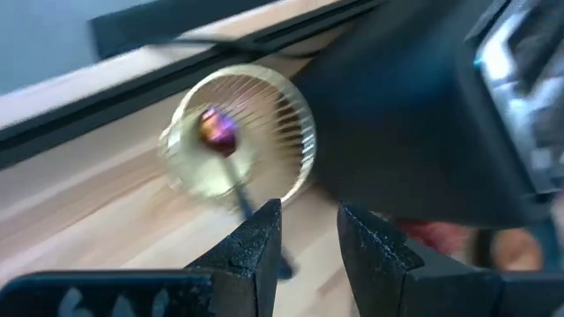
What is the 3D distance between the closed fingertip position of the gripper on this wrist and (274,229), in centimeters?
3.2

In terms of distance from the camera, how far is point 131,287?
35 millimetres

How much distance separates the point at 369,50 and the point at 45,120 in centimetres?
20.6

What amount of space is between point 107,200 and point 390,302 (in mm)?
216

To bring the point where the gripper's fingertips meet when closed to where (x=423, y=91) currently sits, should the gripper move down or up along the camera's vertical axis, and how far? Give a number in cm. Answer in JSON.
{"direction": "up", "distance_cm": 5.2}

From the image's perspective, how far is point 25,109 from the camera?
181 millimetres

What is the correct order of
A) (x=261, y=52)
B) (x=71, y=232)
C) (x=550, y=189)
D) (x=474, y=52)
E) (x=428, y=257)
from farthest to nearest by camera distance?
1. (x=261, y=52)
2. (x=71, y=232)
3. (x=550, y=189)
4. (x=474, y=52)
5. (x=428, y=257)

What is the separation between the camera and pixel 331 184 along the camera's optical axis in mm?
257

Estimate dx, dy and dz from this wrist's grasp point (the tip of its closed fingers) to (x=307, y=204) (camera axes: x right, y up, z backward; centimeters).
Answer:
(1.3, -2.4, -17.6)

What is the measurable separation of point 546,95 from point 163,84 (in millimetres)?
237

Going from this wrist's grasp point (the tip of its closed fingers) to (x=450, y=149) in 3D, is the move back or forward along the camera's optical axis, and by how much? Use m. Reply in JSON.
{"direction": "forward", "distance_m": 0.034}

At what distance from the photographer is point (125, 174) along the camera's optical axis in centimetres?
21.8

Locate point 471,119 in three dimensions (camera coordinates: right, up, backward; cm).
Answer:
(8.5, 1.9, -12.8)

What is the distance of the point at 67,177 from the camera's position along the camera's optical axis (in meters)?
0.202

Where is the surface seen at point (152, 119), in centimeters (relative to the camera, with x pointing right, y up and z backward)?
(-10.5, 3.3, -22.6)

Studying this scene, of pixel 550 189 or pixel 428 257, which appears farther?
pixel 550 189

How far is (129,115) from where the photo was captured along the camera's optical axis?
219 mm

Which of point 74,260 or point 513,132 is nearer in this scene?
point 513,132

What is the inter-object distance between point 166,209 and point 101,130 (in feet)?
0.250

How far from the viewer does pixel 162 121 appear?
0.751 ft

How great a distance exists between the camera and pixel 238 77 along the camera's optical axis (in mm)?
159

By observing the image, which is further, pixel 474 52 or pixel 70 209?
pixel 70 209

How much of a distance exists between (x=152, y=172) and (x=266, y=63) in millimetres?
140

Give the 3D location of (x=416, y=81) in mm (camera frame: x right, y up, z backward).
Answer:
(61, 37, -132)

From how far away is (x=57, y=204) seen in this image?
200 mm

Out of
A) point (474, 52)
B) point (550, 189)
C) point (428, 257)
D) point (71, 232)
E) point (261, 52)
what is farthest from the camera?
point (261, 52)

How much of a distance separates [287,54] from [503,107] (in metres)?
0.189
